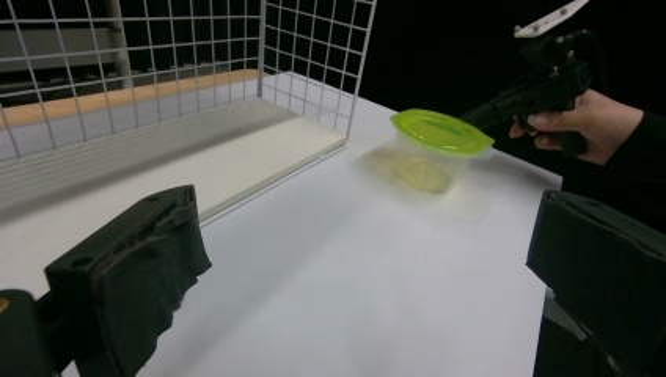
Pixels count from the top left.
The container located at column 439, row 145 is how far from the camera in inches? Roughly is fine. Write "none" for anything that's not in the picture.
14 inches
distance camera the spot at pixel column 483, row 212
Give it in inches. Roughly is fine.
14 inches
